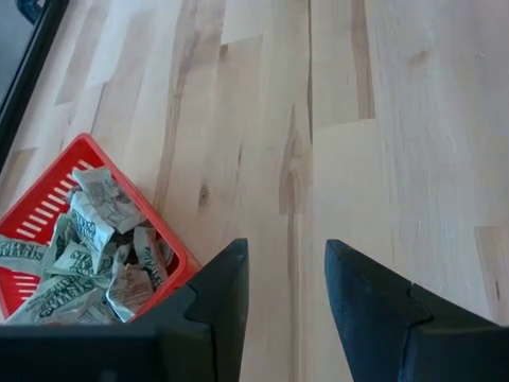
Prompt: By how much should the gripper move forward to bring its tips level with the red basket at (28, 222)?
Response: That'd be 14.0cm.

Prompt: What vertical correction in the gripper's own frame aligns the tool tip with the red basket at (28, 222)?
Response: Go 5.4cm down.

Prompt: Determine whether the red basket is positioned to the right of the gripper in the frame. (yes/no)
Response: no

